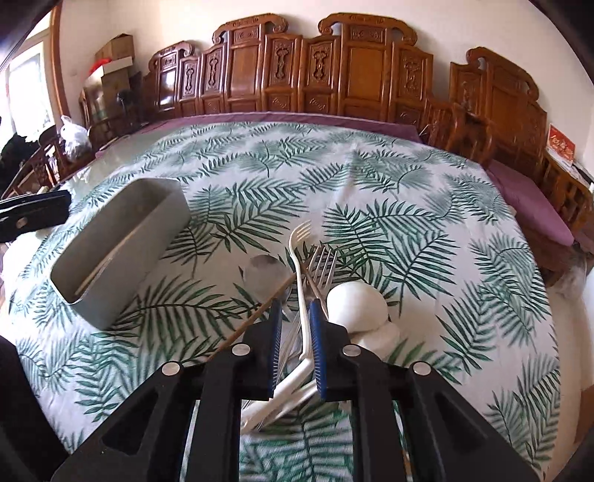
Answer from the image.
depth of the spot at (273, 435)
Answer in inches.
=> 4.9
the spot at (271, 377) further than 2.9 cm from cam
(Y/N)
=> Y
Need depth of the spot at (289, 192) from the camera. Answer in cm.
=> 32.2
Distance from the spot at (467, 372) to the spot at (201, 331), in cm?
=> 24.6
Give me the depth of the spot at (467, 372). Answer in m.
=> 0.140
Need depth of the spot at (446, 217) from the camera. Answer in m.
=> 0.283
